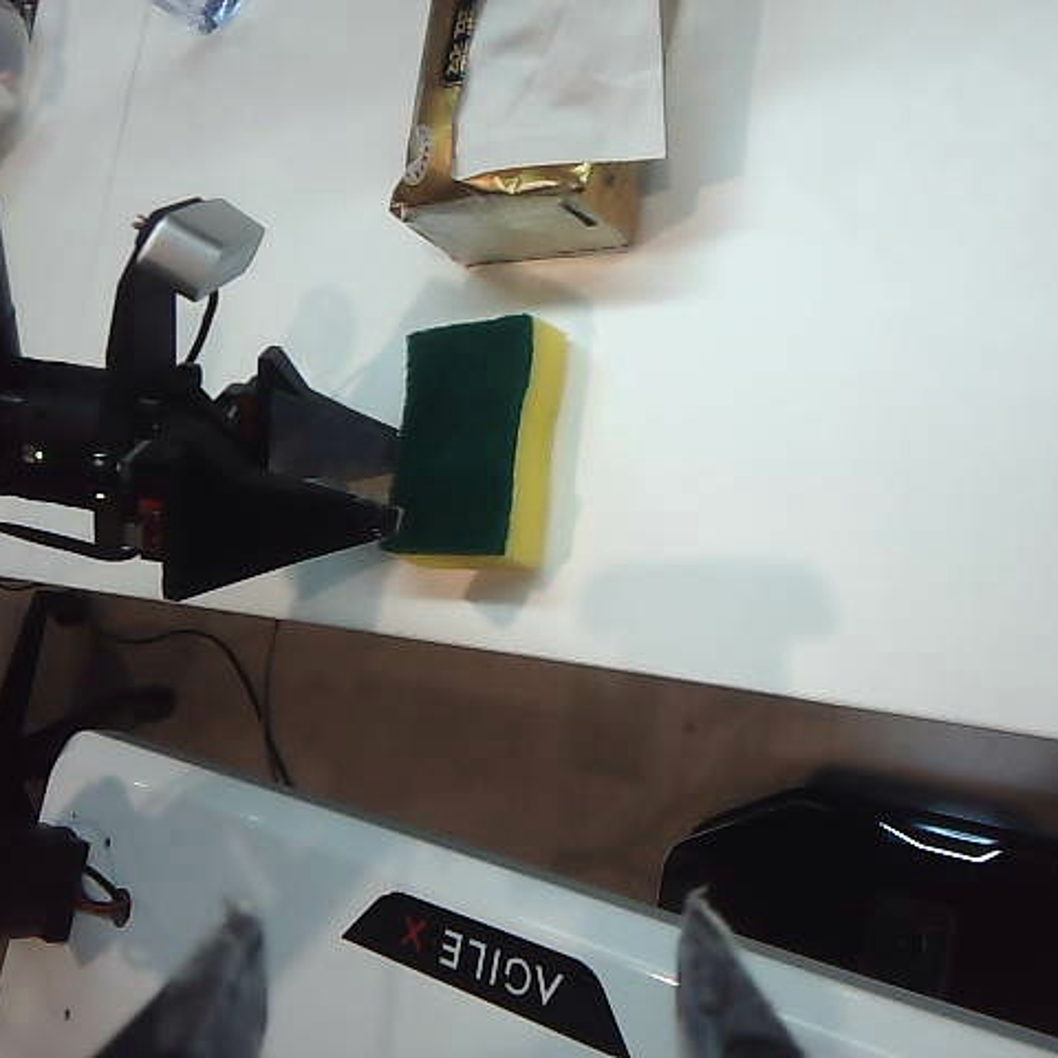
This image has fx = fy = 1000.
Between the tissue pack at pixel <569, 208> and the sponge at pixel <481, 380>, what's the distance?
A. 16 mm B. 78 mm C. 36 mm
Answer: B
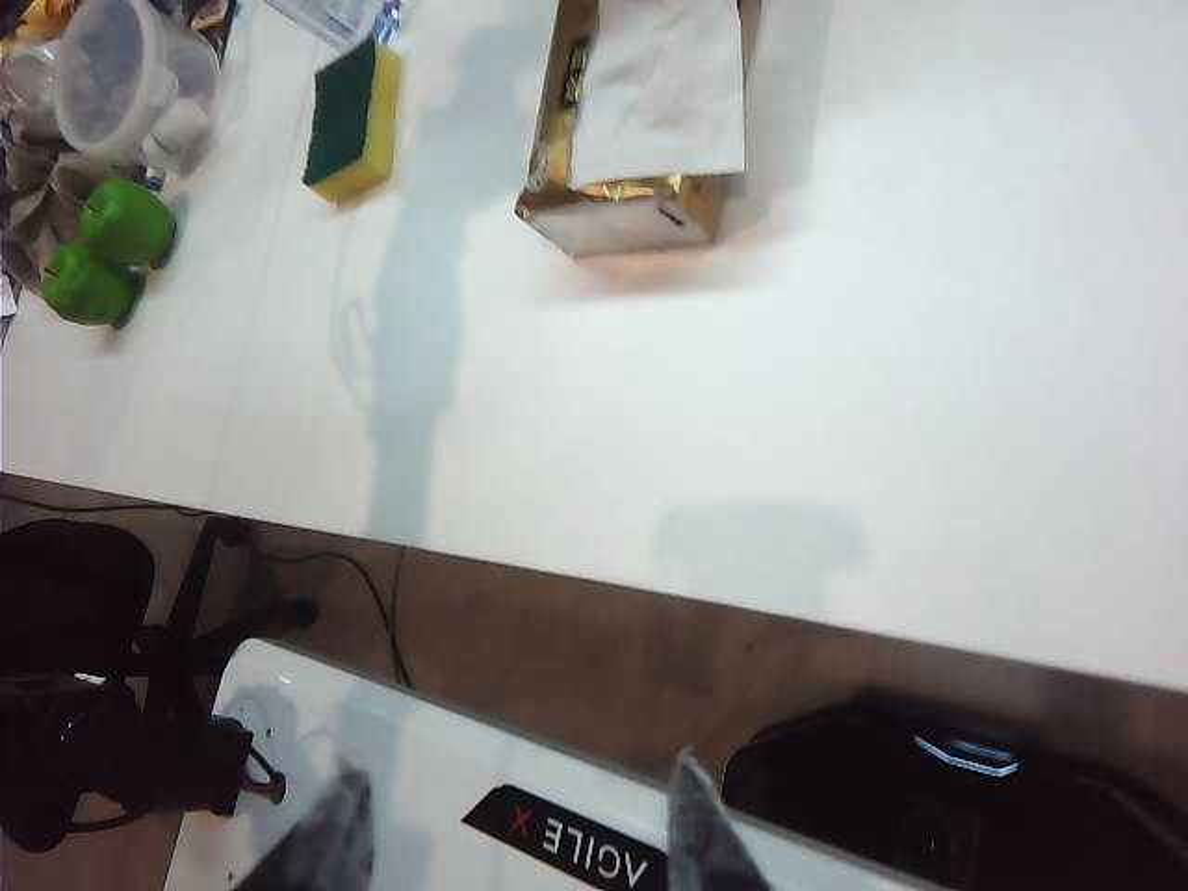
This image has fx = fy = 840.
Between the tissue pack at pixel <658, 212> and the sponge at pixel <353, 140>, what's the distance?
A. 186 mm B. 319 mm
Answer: B
